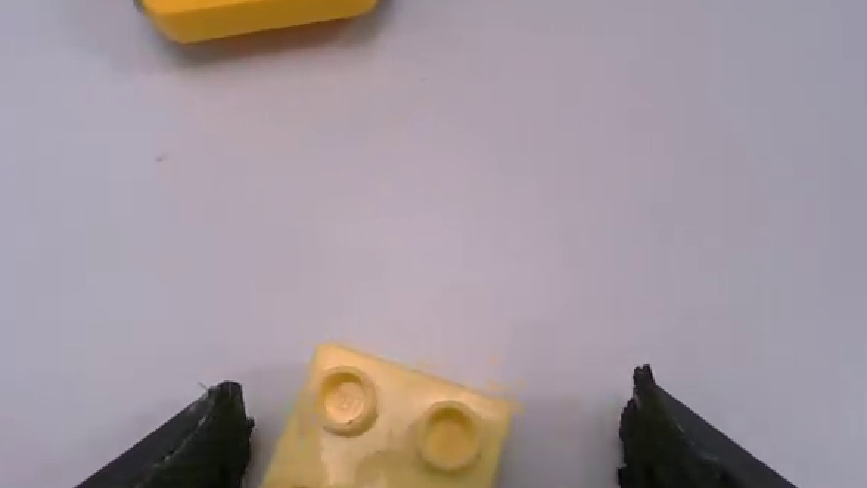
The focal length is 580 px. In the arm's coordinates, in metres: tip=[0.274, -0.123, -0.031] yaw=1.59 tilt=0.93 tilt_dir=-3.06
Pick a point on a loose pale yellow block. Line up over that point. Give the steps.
Loose pale yellow block: pixel (379, 460)
Where the gripper would land: (431, 416)
Gap right in the image ≈ -0.007 m
Gap up in the image ≈ -0.007 m
Image right, in the arm's axes = (cos(yaw), sin(yaw)) = (cos(1.59), sin(1.59)) = (-0.019, 1.000)
Image up, in the arm's axes = (-sin(yaw), cos(yaw)) = (-1.000, -0.019)
Move = gap right · image right + gap up · image up = -0.007 · (-0.019, 1.000) + (-0.007) · (-1.000, -0.019) = (0.007, -0.007) m
Goal = tip + move = (0.274, -0.123) + (0.007, -0.007) = (0.281, -0.130) m
Length of the move = √(0.007² + (-0.007)²) = 0.010 m
Lined up before the move (within 0.02 m)? 0.010 < 0.02, so yes
